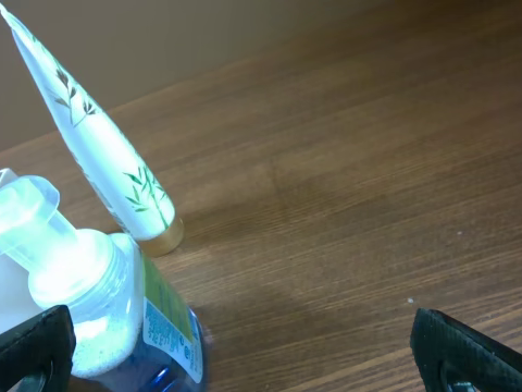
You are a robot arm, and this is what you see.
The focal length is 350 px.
Sorting the tube at (x=99, y=152) and the pump bottle at (x=125, y=316) by pixel row counted from the top, smallest first, which ends up first in the list: the tube at (x=99, y=152) or the pump bottle at (x=125, y=316)?
the tube
Suppose the pump bottle at (x=125, y=316) and the tube at (x=99, y=152) were shifted, keeping their distances from the camera, so it looked straight through both. Which would be in front, the pump bottle at (x=125, y=316) or the tube at (x=99, y=152)?
the pump bottle
Ranked by vertical place in the image, with rank 1 nearest the top edge, which of the tube at (x=99, y=152) or the pump bottle at (x=125, y=316) has the higher-numbered rank?
the pump bottle
